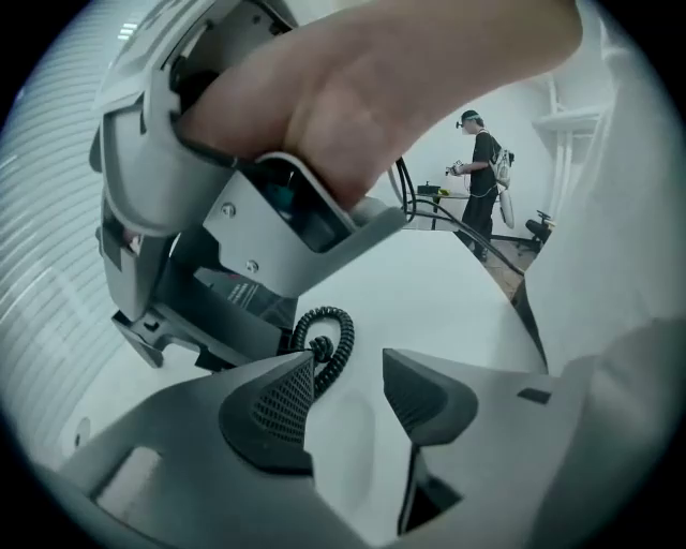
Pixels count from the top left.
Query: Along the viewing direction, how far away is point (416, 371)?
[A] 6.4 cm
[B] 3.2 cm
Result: [A] 6.4 cm
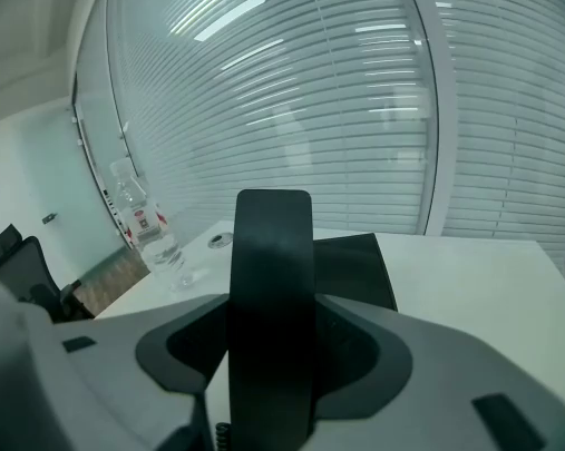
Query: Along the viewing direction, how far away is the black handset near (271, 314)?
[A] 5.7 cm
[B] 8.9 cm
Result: [B] 8.9 cm
